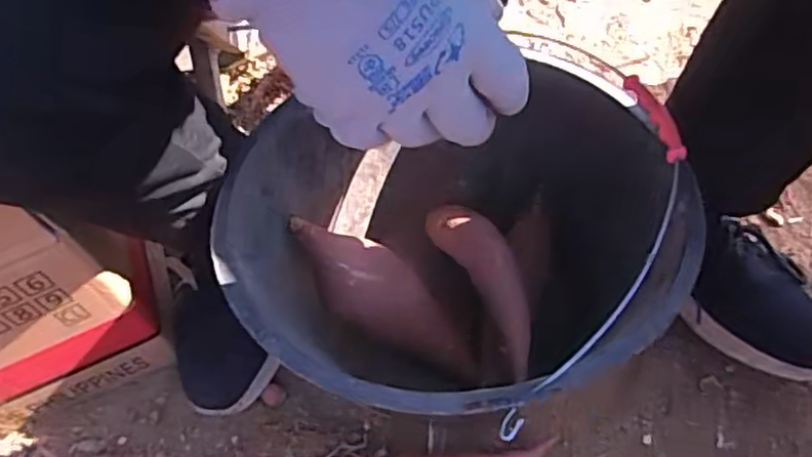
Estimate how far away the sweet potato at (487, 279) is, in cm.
52.9
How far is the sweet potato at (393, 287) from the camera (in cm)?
52.9
